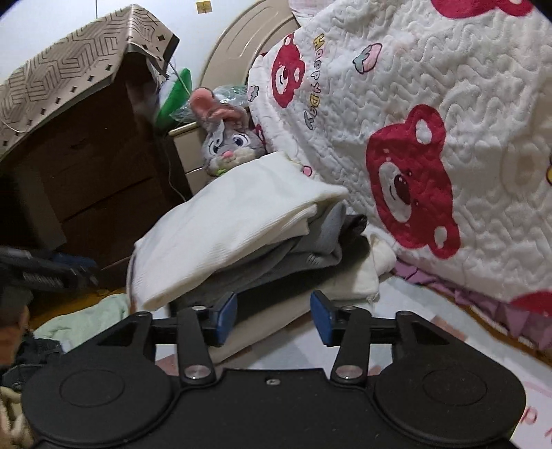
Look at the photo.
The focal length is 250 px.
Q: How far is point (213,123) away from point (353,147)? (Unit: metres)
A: About 0.467 meters, straight-line.
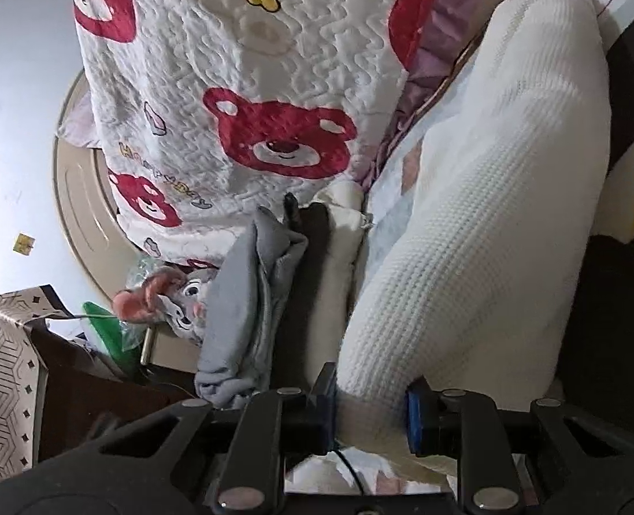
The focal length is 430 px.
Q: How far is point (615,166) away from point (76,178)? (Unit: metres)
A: About 1.711 meters, straight-line.
